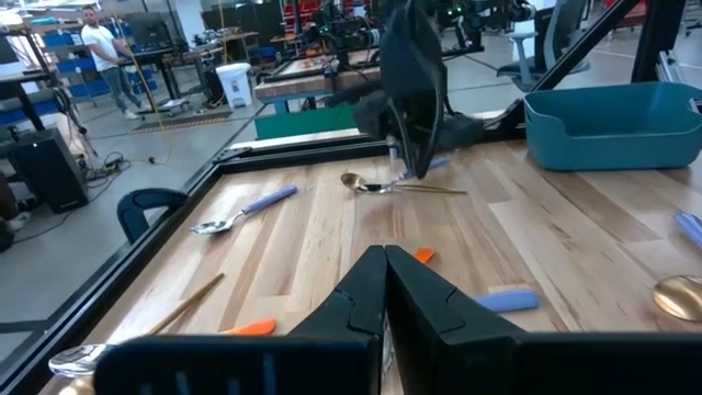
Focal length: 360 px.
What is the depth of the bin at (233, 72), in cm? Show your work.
Real size ≈ 57.7 cm
Opposite edges: (232, 64), (240, 106)
Apparent size = sqrt((240 - 232)^2 + (106 - 64)^2) = 43 px
Depth = focal length * real size / apparent size = 360 * 57.7 / 43 = 483.1 cm
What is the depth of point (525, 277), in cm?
31.4
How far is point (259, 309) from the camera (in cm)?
32.6
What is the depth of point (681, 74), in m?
0.511
